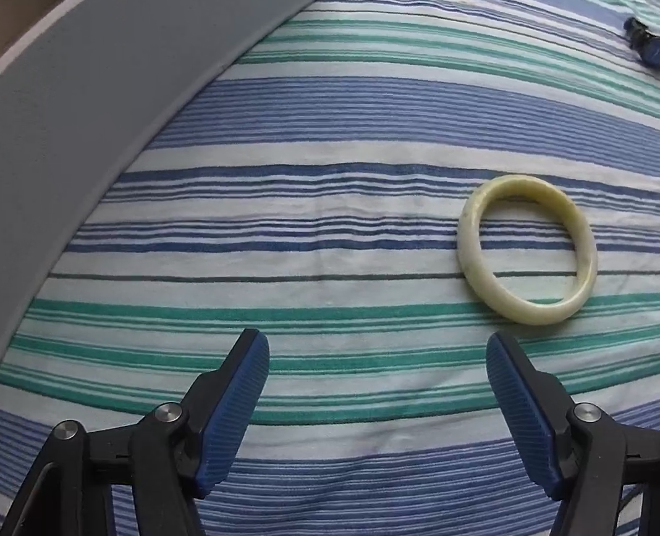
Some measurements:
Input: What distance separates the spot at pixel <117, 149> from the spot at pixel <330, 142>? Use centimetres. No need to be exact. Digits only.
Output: 11
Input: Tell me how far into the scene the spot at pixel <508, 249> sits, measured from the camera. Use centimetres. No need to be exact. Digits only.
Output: 17
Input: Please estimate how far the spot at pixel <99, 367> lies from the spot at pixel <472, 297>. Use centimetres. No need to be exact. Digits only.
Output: 18
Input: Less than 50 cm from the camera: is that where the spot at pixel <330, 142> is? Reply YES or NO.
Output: YES.
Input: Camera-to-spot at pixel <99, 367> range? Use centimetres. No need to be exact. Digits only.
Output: 15
